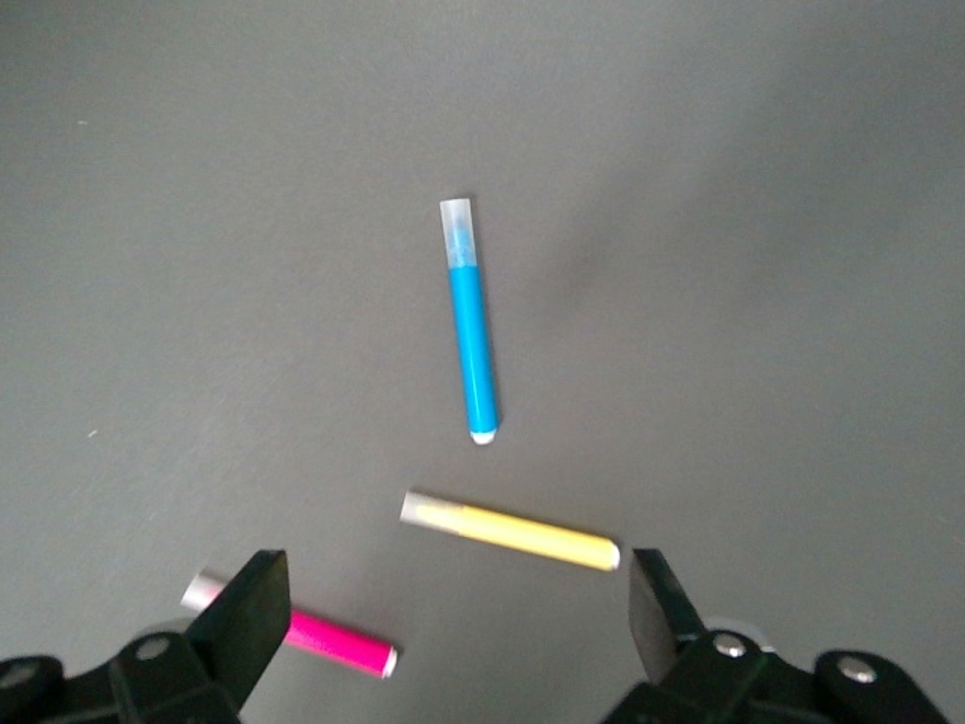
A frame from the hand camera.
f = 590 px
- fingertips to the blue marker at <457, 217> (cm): 19.4
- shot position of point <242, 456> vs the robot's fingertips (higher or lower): higher
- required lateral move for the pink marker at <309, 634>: left
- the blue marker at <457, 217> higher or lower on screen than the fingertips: higher
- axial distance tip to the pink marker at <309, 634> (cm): 17.7
